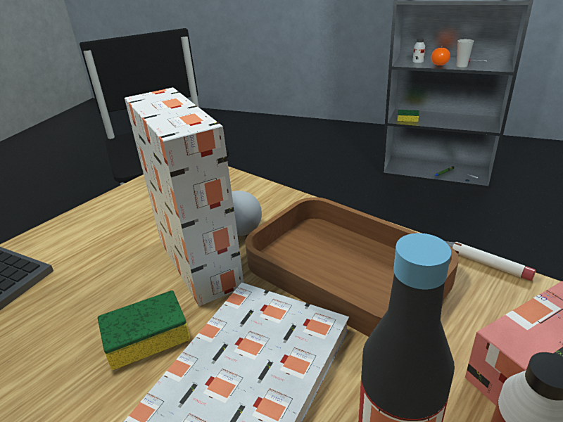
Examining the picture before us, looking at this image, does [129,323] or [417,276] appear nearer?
[417,276]

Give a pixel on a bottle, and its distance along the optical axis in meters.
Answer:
[410, 340], 0.273 meters

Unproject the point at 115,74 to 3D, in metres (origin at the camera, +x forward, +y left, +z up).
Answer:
(1.816, 0.666, 0.550)

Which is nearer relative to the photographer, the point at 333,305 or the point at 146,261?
the point at 333,305

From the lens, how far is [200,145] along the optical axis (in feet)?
1.50

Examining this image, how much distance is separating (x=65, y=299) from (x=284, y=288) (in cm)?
28.0

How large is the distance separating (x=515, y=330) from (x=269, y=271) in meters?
0.28

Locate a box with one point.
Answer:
(188, 190)

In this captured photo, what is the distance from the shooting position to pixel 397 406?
0.948 feet

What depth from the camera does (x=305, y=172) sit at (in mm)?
2539

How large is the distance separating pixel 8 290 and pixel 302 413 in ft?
1.35

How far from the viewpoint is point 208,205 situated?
19.40 inches

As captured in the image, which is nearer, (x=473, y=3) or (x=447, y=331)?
(x=447, y=331)

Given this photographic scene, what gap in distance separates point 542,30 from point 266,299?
2.63m

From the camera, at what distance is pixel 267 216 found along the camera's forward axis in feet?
2.34

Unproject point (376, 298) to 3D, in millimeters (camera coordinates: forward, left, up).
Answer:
(543, -114, -105)

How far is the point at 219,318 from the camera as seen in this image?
19.87 inches

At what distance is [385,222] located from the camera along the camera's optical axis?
617 millimetres

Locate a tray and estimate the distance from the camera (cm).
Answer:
(332, 259), 61.0 cm

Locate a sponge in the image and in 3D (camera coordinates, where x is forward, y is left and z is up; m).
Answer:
(142, 329), at (0.482, 0.148, -0.127)

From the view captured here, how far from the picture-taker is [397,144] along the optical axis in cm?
256.7
